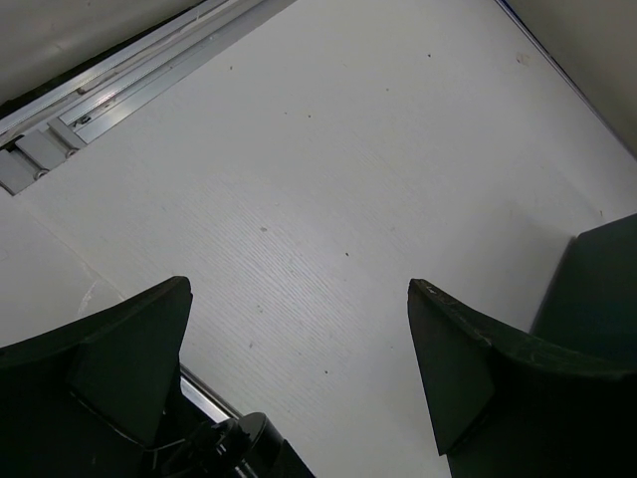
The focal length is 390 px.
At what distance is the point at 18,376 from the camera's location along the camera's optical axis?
0.211 feet

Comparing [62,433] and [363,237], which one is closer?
[62,433]

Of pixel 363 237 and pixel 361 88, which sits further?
pixel 361 88

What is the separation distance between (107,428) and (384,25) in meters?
0.538

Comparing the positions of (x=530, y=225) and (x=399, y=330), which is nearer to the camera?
(x=399, y=330)

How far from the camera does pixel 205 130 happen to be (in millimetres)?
365

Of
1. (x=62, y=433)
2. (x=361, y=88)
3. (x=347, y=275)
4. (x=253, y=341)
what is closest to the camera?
(x=62, y=433)

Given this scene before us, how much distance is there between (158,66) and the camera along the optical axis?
0.371 m

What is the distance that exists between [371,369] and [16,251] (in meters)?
0.306

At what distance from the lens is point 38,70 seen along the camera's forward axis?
33.8 cm

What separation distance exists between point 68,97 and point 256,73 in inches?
6.93

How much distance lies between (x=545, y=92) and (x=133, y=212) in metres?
0.623

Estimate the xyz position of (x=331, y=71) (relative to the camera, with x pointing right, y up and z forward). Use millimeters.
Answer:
(24, 195, 443)

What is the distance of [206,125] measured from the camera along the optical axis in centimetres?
36.7

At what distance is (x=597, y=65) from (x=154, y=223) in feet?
2.425

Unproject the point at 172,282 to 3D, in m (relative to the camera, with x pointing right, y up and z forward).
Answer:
(-0.049, -0.014, 0.138)

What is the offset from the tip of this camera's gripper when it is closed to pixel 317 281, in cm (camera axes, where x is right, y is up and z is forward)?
(1.1, -2.0, 22.0)

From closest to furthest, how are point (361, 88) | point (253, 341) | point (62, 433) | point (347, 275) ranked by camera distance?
1. point (62, 433)
2. point (253, 341)
3. point (347, 275)
4. point (361, 88)

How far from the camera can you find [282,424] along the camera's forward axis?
324 mm

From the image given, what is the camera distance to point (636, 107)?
0.650 metres

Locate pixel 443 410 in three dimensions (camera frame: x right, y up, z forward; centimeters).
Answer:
(3.7, -4.7, 10.9)

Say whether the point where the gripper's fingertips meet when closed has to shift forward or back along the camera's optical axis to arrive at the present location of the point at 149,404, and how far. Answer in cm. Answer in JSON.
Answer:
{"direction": "back", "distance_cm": 3.5}

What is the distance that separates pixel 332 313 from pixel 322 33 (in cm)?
32.2

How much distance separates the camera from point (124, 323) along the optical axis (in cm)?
9.9

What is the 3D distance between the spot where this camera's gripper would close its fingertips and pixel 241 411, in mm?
209

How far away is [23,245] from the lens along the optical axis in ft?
0.925

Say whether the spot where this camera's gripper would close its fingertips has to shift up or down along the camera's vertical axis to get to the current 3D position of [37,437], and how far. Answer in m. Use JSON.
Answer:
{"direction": "down", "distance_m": 0.018}
